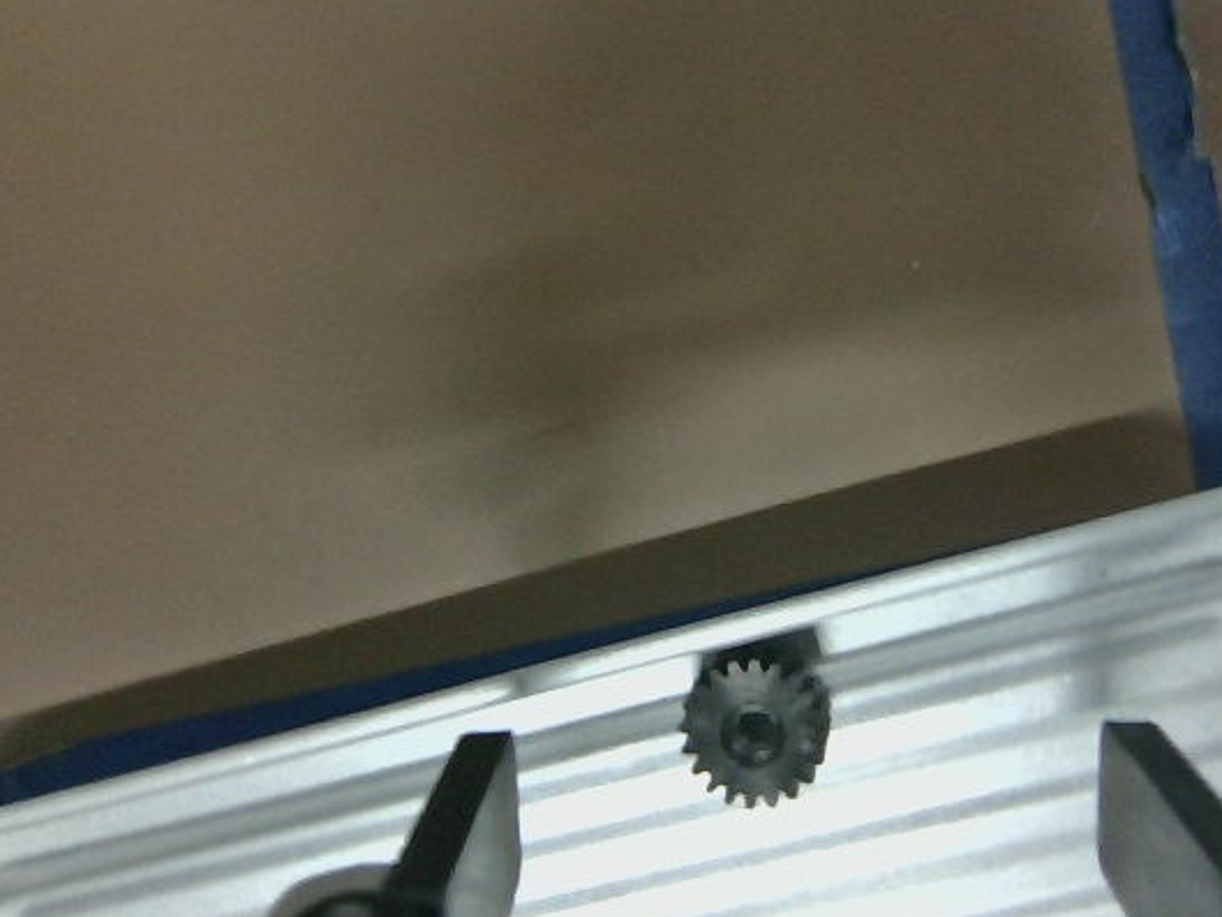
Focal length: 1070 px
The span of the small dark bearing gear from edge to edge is 2.0 centimetres.
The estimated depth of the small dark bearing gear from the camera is 15.8 centimetres.
